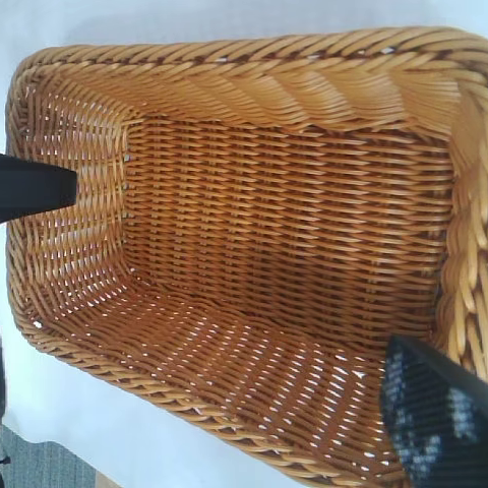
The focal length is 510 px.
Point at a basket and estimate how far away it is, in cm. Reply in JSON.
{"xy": [297, 198], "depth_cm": 29.8}
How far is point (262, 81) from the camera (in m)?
0.23
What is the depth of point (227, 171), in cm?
32.4
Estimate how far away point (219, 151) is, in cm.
32.6
